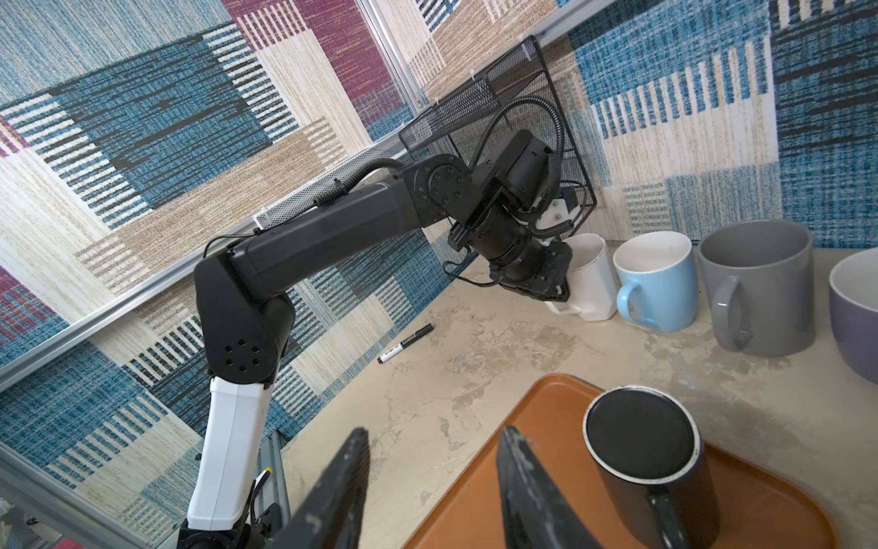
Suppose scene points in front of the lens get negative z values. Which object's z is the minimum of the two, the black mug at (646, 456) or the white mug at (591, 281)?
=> the white mug
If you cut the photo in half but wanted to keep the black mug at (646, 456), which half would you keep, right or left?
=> right
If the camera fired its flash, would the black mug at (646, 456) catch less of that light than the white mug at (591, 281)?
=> no
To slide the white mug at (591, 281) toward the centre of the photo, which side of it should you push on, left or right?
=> right
